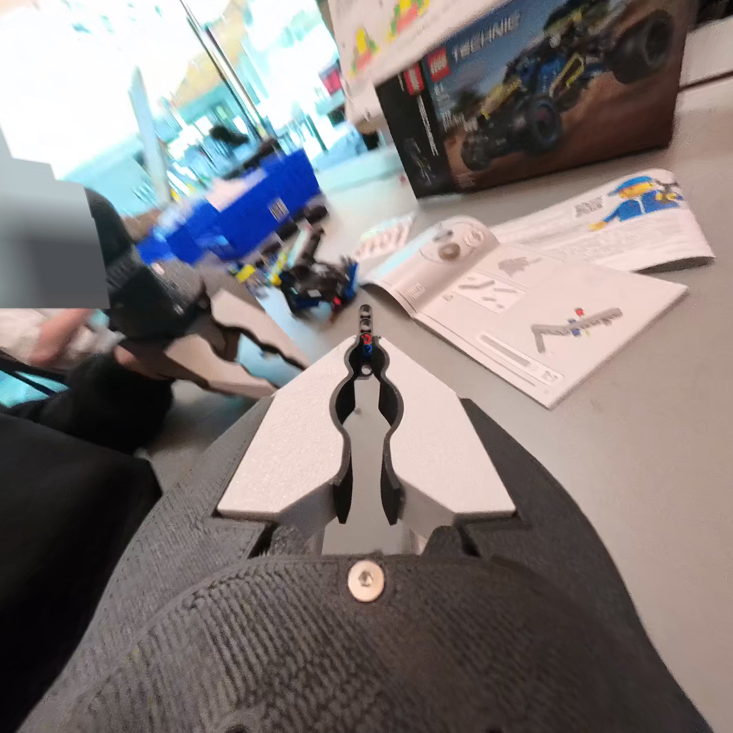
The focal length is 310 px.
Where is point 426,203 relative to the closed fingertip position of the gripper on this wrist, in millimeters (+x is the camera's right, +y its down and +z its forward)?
(82, -207, 266)

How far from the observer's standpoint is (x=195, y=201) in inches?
35.46

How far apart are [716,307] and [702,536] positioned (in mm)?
120

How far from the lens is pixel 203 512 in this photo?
0.063 meters

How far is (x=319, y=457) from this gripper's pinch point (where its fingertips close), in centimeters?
8.6

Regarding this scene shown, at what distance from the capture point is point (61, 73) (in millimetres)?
3780

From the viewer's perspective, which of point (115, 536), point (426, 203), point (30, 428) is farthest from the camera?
point (426, 203)

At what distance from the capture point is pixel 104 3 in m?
3.699

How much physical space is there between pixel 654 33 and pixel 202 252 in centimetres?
98.5

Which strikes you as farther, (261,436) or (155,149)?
(155,149)

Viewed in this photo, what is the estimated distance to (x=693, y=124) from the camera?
26.1cm

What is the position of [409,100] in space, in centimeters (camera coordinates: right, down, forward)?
(4.7, -28.8, 33.3)

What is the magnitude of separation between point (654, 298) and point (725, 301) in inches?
1.07

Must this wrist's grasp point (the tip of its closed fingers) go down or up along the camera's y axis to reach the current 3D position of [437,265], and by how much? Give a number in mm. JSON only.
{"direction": "up", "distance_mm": 75}

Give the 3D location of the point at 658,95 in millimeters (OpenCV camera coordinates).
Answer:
(225, -209, 237)

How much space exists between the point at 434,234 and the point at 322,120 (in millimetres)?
5397

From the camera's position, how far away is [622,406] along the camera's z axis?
15.0 cm

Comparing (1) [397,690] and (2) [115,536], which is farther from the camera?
(2) [115,536]

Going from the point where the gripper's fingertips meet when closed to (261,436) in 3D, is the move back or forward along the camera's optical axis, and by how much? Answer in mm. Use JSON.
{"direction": "back", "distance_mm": 72}

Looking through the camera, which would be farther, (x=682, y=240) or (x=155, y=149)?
(x=155, y=149)

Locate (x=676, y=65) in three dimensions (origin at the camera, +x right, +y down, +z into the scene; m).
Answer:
(0.224, -0.217, 0.222)

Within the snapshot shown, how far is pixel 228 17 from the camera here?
146.61 inches

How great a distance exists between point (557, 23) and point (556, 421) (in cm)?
30.6

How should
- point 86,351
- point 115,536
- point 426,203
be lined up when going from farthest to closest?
point 86,351 → point 426,203 → point 115,536

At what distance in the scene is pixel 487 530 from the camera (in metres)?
0.060

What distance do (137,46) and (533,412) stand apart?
6316mm

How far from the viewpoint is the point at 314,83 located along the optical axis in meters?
4.119
